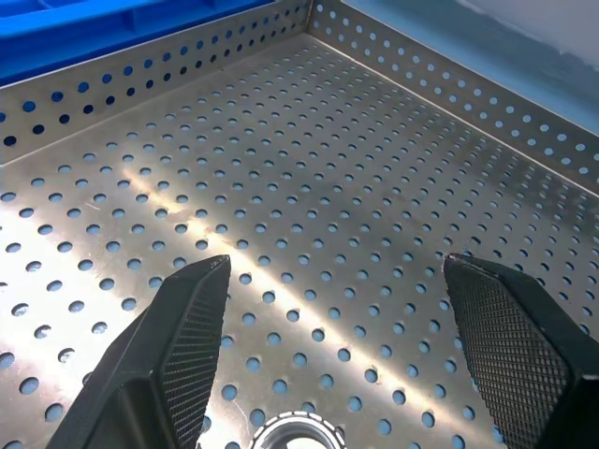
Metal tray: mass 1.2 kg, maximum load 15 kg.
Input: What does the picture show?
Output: Two black gripper fingers with textured pads are over a perforated metal tray, with a round, ridged silver object at the bottom edge and a blue plastic item at the top left.
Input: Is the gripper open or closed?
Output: Open
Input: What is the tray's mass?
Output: 1.2 kg
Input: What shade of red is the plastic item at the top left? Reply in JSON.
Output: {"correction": "The plastic item at the top left is not red", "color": "bright blue"}
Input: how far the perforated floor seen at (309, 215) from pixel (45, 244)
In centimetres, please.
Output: 15.3 cm
